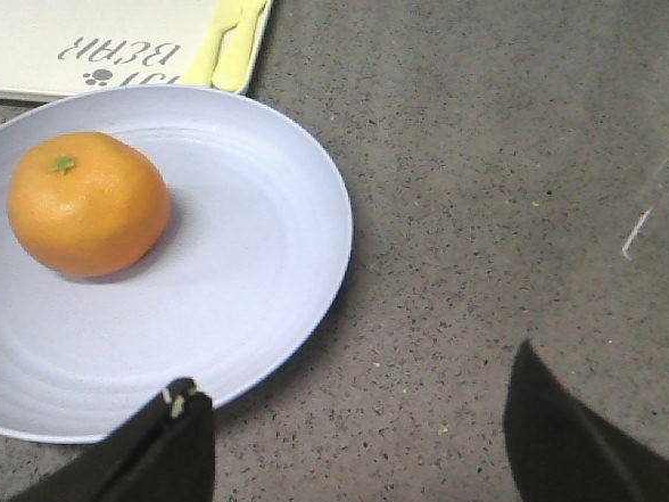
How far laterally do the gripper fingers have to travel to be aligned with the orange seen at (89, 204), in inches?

Left by 5 inches.

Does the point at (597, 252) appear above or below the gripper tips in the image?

Above.

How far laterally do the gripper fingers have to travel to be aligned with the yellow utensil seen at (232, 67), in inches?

Left by 3 inches.

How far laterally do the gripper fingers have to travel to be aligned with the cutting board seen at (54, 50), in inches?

Left by 9 inches.

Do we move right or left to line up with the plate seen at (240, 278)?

Left.

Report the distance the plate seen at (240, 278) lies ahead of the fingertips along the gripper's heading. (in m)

0.18 metres.

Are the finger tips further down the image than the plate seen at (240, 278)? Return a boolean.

True.

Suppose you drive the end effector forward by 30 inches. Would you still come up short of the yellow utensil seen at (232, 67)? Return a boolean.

False

